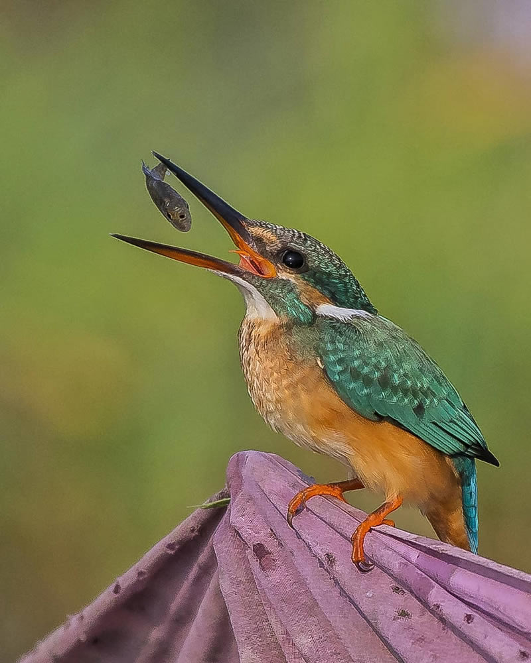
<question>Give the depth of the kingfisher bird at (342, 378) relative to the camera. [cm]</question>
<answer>33.4cm</answer>
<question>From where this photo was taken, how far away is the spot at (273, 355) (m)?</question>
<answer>0.342m</answer>
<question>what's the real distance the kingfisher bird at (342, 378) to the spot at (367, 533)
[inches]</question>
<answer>2.1in</answer>
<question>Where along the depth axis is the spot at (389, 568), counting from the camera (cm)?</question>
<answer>28.9cm</answer>
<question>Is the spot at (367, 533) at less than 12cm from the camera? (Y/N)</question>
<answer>N</answer>
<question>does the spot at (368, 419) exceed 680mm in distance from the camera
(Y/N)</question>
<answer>N</answer>
